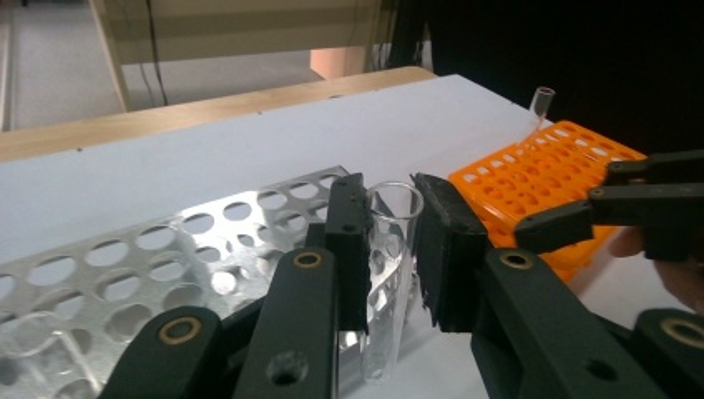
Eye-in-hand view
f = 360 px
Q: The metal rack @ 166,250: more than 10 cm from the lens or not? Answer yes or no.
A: Yes.
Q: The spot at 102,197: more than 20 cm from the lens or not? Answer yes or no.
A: Yes.
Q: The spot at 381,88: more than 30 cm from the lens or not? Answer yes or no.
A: Yes.
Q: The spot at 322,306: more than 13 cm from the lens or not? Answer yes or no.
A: No.
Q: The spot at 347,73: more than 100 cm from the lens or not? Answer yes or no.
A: Yes.
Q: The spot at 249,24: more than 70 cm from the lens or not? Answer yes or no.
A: Yes.
